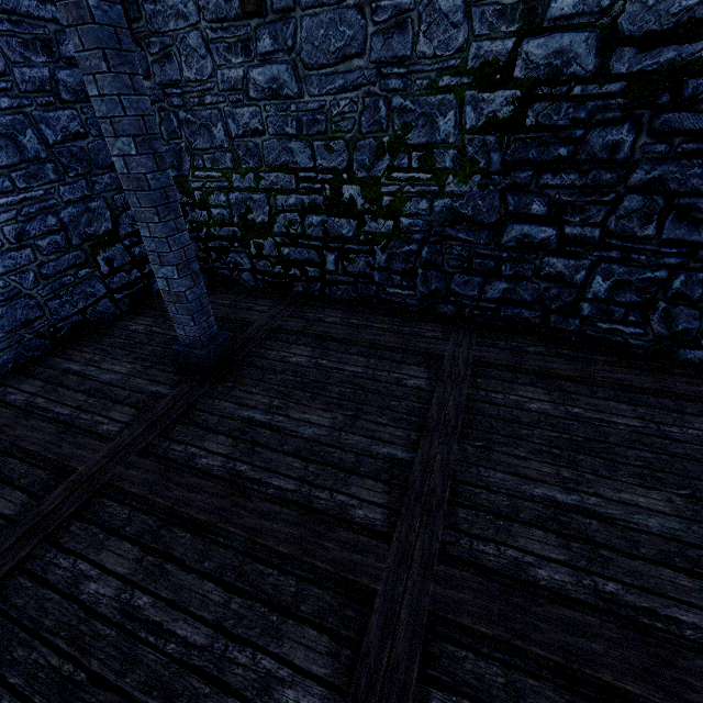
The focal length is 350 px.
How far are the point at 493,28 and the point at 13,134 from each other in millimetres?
5989

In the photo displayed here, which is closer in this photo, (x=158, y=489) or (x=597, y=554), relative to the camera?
(x=597, y=554)

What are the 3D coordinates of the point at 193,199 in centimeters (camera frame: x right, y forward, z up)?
(-286, 639, 276)

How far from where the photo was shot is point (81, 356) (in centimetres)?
513

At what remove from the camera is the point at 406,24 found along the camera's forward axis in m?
4.05

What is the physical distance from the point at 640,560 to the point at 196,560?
326cm

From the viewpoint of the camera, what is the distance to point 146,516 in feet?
9.80

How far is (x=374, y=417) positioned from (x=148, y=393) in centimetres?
280

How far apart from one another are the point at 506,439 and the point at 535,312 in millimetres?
2282

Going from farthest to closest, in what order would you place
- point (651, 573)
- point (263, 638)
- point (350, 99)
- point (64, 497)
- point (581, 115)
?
point (350, 99), point (581, 115), point (64, 497), point (651, 573), point (263, 638)

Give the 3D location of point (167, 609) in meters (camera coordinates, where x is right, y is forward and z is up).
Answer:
(-1.26, 2.41, -1.76)

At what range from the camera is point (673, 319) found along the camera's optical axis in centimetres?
418

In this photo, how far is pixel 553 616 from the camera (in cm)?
224

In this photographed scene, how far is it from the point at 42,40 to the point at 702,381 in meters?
9.27

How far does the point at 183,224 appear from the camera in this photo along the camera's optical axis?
390cm

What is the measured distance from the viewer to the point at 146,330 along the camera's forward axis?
570 centimetres

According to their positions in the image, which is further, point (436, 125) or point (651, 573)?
point (436, 125)

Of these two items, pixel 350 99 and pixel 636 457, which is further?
pixel 350 99

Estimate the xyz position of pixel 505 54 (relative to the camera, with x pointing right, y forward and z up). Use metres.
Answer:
(1.70, 3.88, 3.28)

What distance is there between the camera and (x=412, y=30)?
4055 mm

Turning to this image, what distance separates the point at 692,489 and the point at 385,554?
2668 millimetres

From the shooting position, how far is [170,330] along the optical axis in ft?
18.6

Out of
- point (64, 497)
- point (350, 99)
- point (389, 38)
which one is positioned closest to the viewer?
point (64, 497)
